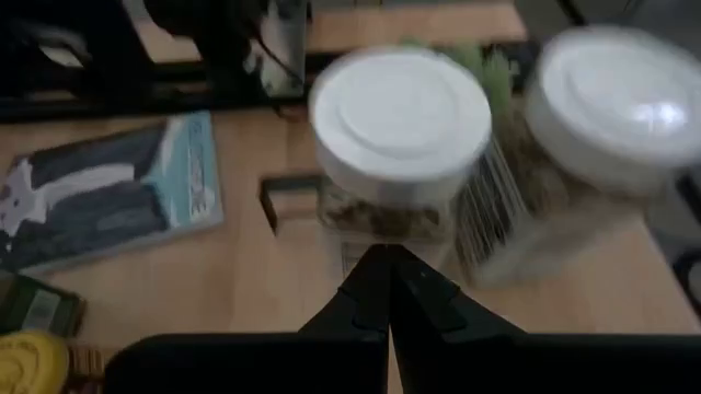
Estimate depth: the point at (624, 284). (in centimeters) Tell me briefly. In camera coordinates, the point at (624, 284) has a depth of 31.6 centimeters.
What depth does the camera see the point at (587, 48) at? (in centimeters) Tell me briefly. The estimated depth of the point at (587, 48) from the camera is 10.1 centimeters.
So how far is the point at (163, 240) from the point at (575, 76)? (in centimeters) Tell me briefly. The point at (163, 240) and the point at (575, 76) sit about 36.0 centimeters from each other.
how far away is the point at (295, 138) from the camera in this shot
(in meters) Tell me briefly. The camera sees the point at (295, 138) at a depth of 0.407 meters.
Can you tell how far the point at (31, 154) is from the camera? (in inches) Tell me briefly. Seen from the camera, the point at (31, 154) lies at a depth of 15.7 inches.
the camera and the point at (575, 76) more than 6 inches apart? No.
